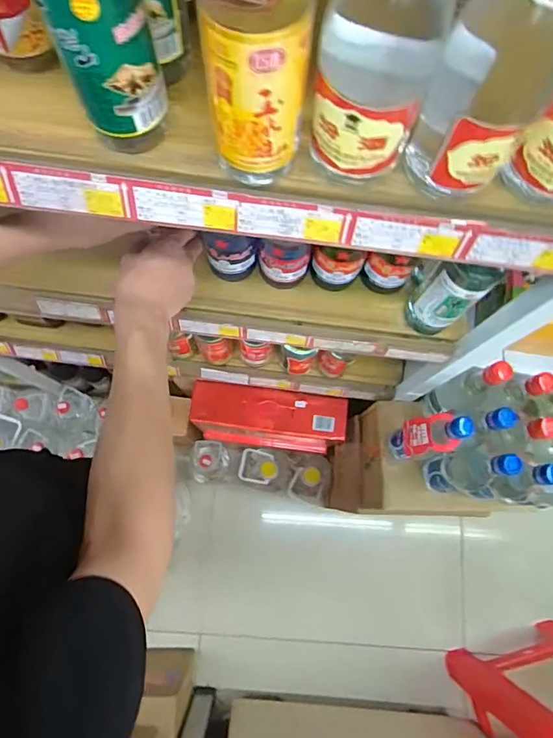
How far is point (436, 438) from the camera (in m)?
0.742
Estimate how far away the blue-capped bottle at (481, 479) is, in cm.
76.9
